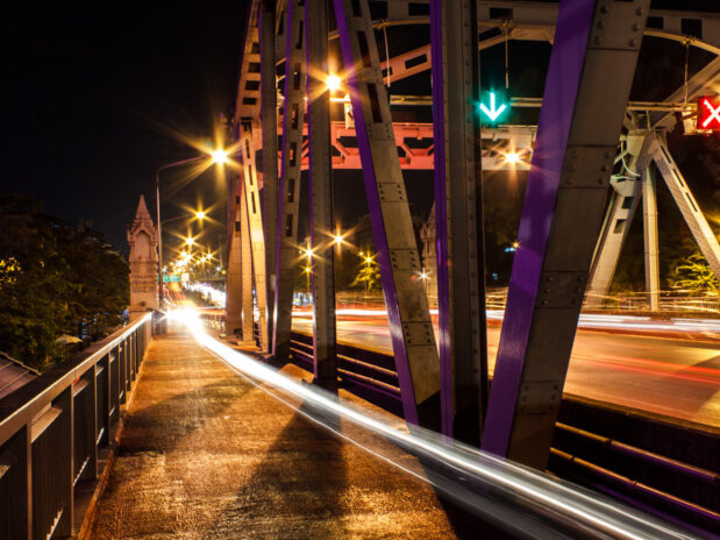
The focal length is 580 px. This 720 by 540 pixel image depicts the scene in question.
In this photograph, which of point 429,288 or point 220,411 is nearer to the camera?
point 220,411

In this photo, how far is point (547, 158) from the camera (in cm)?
387

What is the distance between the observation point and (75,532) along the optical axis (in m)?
3.89

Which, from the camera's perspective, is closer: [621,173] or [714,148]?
[621,173]

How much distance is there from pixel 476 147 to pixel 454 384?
7.67ft

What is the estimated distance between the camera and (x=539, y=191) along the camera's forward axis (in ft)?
13.1

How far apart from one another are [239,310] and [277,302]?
48.4ft

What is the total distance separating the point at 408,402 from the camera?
22.7ft

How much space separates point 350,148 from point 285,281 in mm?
19386

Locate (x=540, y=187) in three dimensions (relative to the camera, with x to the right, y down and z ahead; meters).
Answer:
(1.23, -0.56, 3.98)

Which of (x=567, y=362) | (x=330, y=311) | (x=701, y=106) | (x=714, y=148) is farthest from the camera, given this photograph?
(x=714, y=148)

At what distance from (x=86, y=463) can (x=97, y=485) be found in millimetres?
206

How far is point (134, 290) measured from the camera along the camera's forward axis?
110 ft

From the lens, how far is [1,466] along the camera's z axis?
8.04 feet

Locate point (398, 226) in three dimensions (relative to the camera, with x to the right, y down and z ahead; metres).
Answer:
(0.45, -0.51, 6.84)

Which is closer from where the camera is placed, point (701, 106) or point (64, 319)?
point (701, 106)

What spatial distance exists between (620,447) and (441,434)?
7.49 feet

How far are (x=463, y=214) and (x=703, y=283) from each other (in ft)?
120

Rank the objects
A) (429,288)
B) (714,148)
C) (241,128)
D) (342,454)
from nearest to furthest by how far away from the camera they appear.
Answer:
(342,454), (241,128), (714,148), (429,288)

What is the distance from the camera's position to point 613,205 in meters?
28.3

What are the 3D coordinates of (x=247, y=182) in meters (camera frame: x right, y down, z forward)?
(-3.83, -2.99, 19.91)

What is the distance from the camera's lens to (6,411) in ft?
7.91

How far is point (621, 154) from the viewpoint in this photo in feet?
87.4
